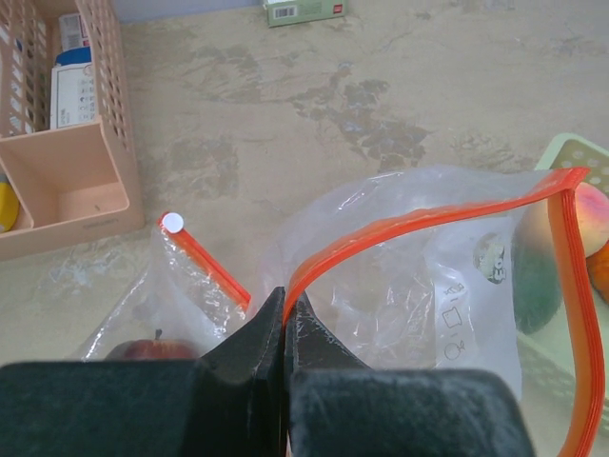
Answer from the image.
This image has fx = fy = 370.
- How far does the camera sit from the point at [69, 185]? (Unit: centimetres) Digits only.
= 37.1
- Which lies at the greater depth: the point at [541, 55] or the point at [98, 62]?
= point at [541, 55]
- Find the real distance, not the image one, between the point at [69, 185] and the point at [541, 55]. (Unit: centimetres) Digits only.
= 61.5
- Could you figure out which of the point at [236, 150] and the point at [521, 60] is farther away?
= point at [521, 60]
